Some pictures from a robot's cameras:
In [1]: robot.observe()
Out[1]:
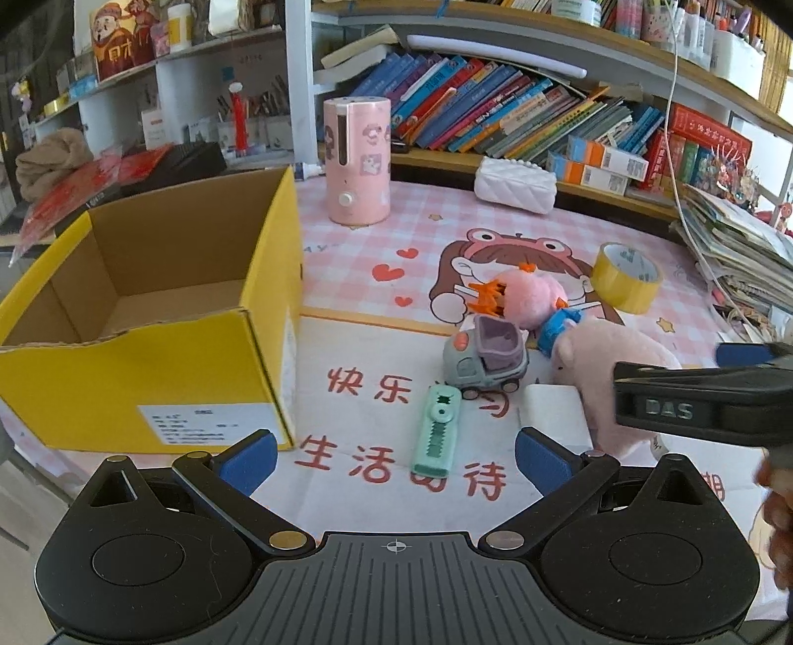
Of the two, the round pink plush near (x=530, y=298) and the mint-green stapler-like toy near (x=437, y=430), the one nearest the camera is the mint-green stapler-like toy.
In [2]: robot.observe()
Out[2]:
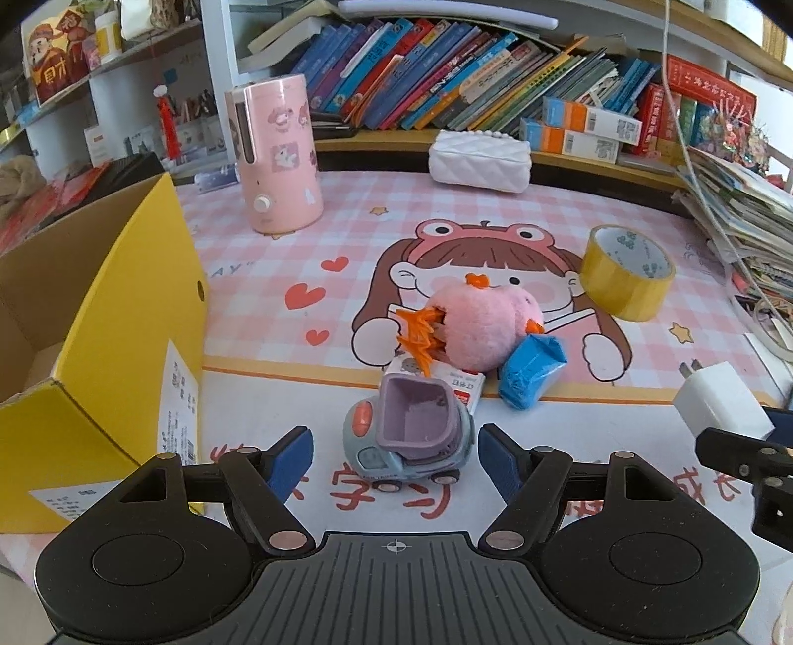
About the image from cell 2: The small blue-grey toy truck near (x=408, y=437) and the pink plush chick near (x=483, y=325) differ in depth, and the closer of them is the small blue-grey toy truck.
